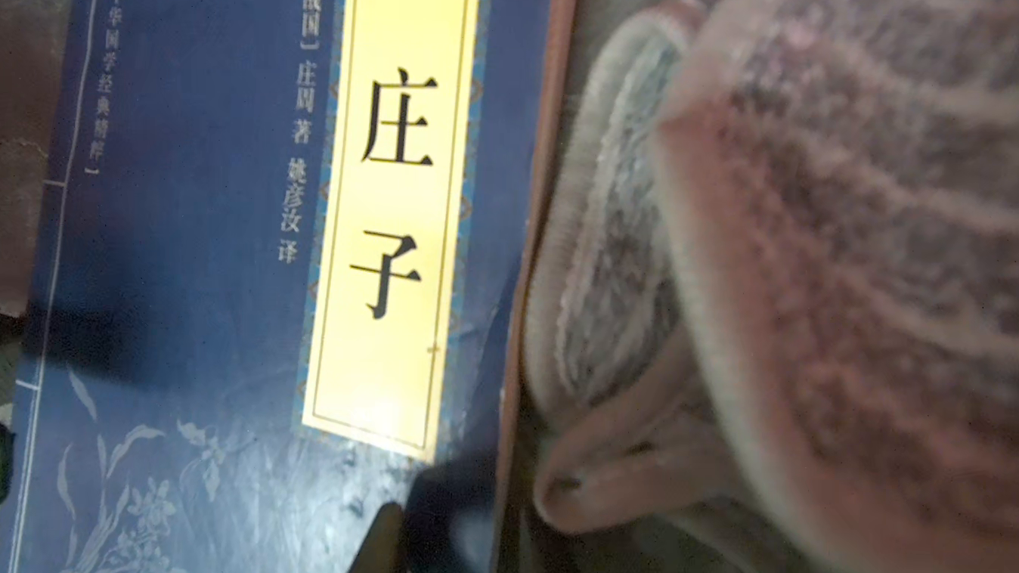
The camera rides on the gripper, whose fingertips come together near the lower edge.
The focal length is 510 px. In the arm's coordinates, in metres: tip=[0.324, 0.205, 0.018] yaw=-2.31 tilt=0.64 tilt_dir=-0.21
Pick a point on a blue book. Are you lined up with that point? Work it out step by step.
Blue book: at (317, 46)
Spot straight below the gripper: (465, 540)
Gap right in the image: about -0.030 m
Gap up in the image: about 0.091 m
Image right, in the arm's axes = (cos(yaw), sin(yaw)) = (cos(-2.31), sin(-2.31)) = (-0.674, -0.739)
Image up, in the arm's axes = (-sin(yaw), cos(yaw)) = (0.739, -0.674)
Move = gap right * image right + gap up * image up = -0.030 * (-0.674, -0.739) + 0.091 * (0.739, -0.674) = (0.087, -0.039) m
Goal = tip + move = (0.324, 0.205) + (0.087, -0.039) = (0.411, 0.166) m
Distance to move = sqrt(0.087^2 + (-0.039)^2) = 0.095 m
Lined up (within 0.02 m)? 0.095 >= 0.02, so no
